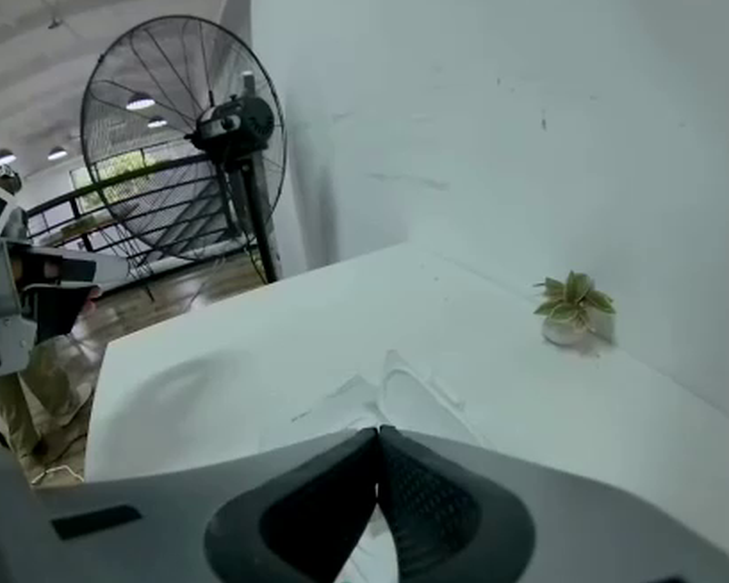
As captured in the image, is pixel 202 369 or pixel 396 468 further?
pixel 202 369

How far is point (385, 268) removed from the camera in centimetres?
47.5

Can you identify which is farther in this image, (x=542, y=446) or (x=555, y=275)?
(x=555, y=275)

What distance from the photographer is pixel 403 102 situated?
0.45m

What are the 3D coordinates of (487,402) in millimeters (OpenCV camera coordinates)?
(118, 107, 233)

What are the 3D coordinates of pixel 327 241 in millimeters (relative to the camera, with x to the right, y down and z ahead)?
(-136, -179, 960)

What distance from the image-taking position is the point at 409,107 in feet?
1.46

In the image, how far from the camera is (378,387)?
0.851 feet

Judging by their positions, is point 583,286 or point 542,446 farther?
point 583,286

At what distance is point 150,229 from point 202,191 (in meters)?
0.62

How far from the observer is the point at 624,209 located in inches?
8.59

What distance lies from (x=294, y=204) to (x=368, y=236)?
0.60m

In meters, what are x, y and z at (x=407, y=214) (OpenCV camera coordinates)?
(0.089, -0.162, 0.549)

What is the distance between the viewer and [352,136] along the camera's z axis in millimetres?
629

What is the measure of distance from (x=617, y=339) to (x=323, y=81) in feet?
2.92

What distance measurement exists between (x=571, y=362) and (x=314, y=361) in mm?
298

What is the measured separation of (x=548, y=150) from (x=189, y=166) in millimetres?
2730

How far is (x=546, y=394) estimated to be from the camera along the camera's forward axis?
0.23 m

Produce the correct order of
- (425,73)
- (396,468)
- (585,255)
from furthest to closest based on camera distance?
1. (425,73)
2. (585,255)
3. (396,468)

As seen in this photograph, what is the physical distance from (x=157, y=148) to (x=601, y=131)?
10.300 ft

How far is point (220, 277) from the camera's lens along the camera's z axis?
7.387 feet

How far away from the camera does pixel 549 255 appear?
1.045 ft

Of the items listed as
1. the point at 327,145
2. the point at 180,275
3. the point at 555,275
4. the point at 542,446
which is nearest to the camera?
the point at 542,446
